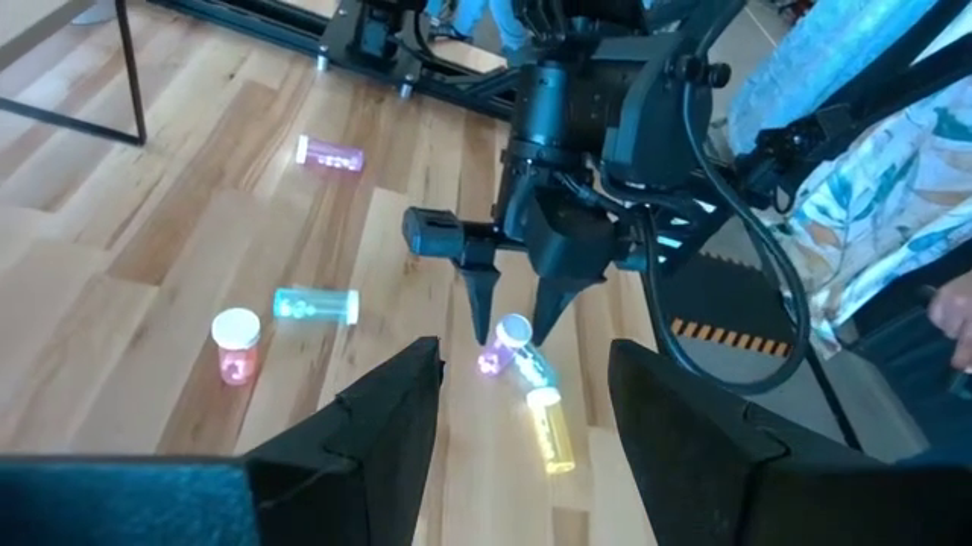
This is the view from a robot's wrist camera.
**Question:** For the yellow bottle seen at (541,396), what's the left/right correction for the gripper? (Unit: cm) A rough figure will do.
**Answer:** 3 centimeters to the right, more or less.

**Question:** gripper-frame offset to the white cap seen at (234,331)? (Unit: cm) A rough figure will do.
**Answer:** It's 17 centimeters to the left, 8 centimeters down and 18 centimeters forward in the gripper's frame.

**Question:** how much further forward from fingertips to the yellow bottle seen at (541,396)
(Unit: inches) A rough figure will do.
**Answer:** About 10 inches, forward only.

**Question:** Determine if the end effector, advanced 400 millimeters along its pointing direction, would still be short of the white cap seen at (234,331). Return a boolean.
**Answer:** False

